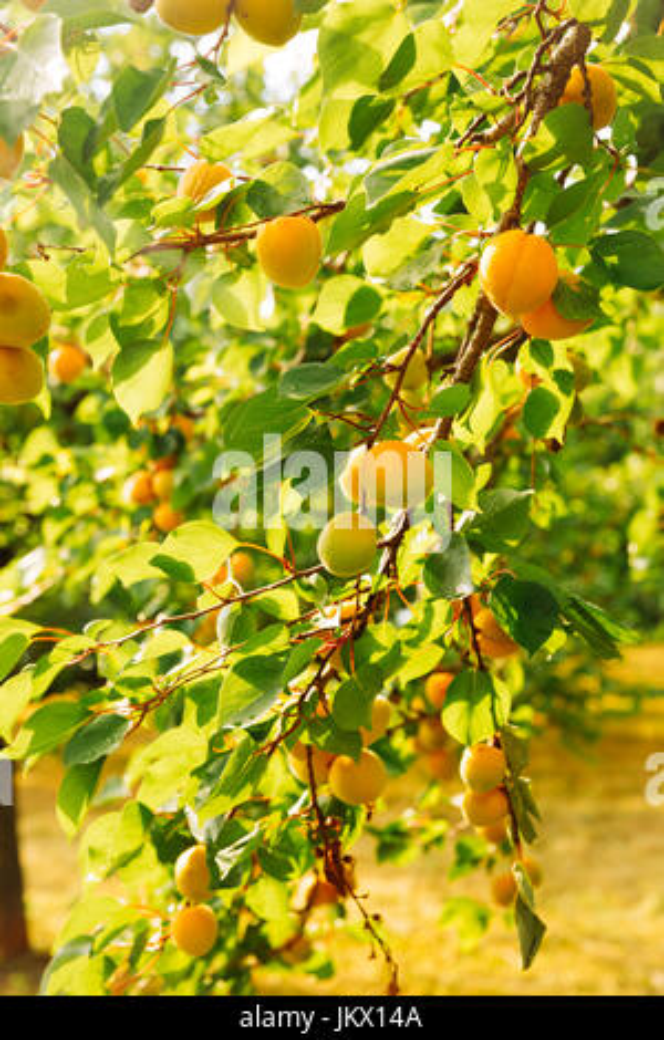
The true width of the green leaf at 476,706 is 4.0 cm.
